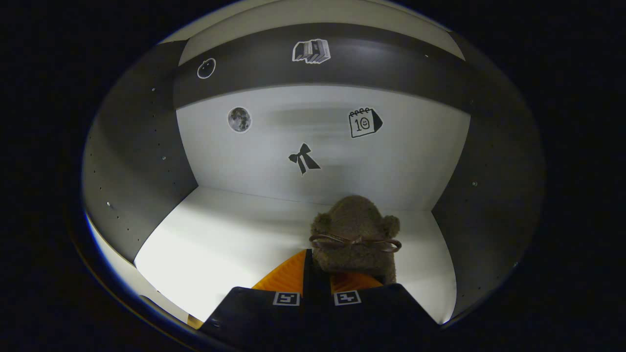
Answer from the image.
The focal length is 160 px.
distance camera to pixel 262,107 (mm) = 173
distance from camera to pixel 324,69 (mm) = 135
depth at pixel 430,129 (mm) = 152
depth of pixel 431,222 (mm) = 203
